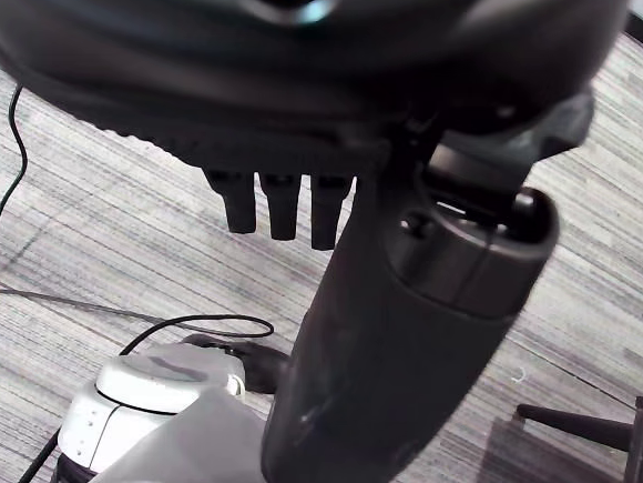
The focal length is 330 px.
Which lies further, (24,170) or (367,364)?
(24,170)

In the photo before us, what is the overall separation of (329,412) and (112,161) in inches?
27.84

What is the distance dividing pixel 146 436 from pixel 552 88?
0.704ft

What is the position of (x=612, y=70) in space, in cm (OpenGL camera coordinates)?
(87.0, 51.0, -100.7)

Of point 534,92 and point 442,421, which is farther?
point 442,421

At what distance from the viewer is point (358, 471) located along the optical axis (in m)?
0.08

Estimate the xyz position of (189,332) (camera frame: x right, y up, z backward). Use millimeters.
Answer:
(-230, -160, -581)

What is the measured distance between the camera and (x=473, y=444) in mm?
626

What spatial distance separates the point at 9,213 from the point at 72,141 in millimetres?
164

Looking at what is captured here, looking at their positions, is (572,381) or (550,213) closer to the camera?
(550,213)

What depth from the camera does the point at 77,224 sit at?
59.4 centimetres

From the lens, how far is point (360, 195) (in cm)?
7.1

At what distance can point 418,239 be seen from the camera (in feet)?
0.19

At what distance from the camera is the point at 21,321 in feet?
1.76

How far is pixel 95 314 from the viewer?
561 mm

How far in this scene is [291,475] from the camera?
0.09 metres

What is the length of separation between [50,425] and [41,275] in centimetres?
23.7

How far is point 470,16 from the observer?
4.0cm

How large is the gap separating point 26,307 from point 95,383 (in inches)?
17.07

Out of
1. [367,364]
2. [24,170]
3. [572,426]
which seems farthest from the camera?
[24,170]

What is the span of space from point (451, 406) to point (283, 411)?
4.4 centimetres

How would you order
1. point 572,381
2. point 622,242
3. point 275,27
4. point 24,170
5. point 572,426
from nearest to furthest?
point 275,27 < point 572,426 < point 24,170 < point 572,381 < point 622,242

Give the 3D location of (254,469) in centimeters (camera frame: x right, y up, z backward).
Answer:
(-3.2, -10.9, -15.7)
